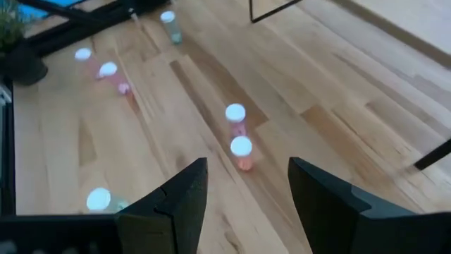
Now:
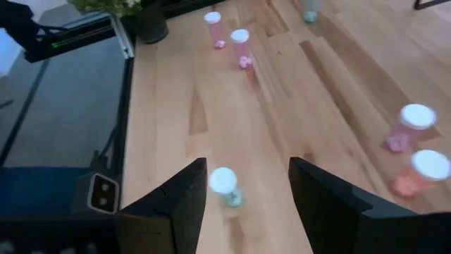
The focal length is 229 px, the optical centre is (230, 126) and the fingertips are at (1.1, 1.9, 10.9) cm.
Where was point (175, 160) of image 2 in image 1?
[70, 192]
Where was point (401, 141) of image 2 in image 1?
[241, 131]
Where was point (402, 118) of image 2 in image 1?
[227, 117]
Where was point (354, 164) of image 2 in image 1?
[213, 156]
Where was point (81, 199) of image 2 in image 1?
out of view
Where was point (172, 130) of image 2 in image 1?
[63, 166]
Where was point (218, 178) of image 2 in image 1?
[94, 198]
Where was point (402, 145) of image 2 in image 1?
[243, 134]
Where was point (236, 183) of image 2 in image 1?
[109, 200]
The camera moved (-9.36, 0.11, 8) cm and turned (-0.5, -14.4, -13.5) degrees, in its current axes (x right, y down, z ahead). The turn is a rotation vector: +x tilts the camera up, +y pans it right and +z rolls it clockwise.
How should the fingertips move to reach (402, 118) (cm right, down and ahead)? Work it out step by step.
Match in image 1: (227, 117)
Lens distortion: small
Corrected for the turn = (227, 117) rotated by (0.5, 14.4, 13.5) degrees = (288, 121)
Shift in x = 288 - 402 = -114 px
Pixels from centre = 288 - 230 = 58 px
Depth = (focal length * move right - pixels from centre * move ahead) / shift = (229 * (-9.36) - 58 * 8) / (-114) = (-2143.44 - 464) / (-114) = -2607.44 / (-114) = 22.9 cm
Right of the camera: about 17.4 cm
Down from the camera: about -0.8 cm
From the fingertips = (right, down, depth) - fingertips = (17.4, -0.8, 22.9) - (1.1, 1.9, 10.9) = (16.3, -2.7, 12.0) cm
Between the fingers? no
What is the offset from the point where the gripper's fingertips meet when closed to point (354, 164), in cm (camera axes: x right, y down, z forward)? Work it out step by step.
Match in image 1: (213, 156)
Lens distortion: small
Corrected for the turn = (213, 156) rotated by (0.5, 14.4, 13.5) degrees = (264, 156)
Shift in x = 264 - 354 = -90 px
Pixels from centre = 264 - 230 = 34 px
Depth = (focal length * move right - pixels from centre * move ahead) / shift = (229 * (-9.36) - 34 * 8) / (-90) = (-2143.44 - 272) / (-90) = -2415.44 / (-90) = 26.8 cm
Right of the camera = (x - centre x) * depth / focal length = (354 - 230) * 26.8 / 229 = 14.5 cm
Down from the camera = (y - centre y) * depth / focal length = (164 - 126) * 26.8 / 229 = 4.4 cm
From the fingertips = (right, down, depth) - fingertips = (14.5, 4.4, 26.8) - (1.1, 1.9, 10.9) = (13.4, 2.5, 15.9) cm
Between the fingers? no
